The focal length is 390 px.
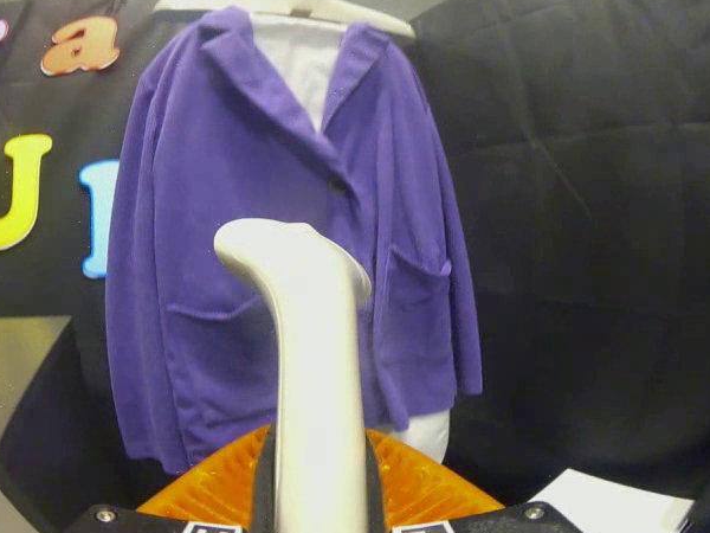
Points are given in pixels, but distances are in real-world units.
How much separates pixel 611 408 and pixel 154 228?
0.83 metres

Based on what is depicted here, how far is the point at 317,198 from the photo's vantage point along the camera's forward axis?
0.39 metres

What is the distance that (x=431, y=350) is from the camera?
0.45 m

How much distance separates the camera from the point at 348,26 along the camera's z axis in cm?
42.5

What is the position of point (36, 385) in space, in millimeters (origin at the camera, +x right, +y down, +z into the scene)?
(-228, 102, 198)

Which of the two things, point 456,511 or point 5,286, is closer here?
point 456,511

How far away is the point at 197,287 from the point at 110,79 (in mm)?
857

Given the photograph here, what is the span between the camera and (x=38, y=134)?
647 mm

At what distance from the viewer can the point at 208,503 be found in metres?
0.08

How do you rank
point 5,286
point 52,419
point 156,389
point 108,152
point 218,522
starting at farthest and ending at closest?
point 108,152 > point 5,286 > point 156,389 > point 52,419 > point 218,522

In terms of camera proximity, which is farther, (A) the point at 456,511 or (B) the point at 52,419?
(B) the point at 52,419

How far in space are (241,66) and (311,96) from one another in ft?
0.30

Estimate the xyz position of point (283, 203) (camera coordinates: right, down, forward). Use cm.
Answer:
(-7.1, -7.3, 37.8)

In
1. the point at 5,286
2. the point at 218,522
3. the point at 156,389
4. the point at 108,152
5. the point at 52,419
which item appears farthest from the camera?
the point at 108,152

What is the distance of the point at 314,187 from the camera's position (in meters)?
0.39

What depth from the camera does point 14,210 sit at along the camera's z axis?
0.62 meters

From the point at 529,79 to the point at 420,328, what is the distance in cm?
70.3

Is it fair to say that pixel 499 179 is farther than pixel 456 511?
Yes

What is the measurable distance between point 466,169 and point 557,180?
9.96 inches

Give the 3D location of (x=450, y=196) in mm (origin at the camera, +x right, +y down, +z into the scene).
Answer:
(121, -100, 470)

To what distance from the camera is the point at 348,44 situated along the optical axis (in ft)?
1.35

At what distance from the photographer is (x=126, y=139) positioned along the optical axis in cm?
32.8

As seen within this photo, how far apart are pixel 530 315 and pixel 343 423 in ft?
2.48
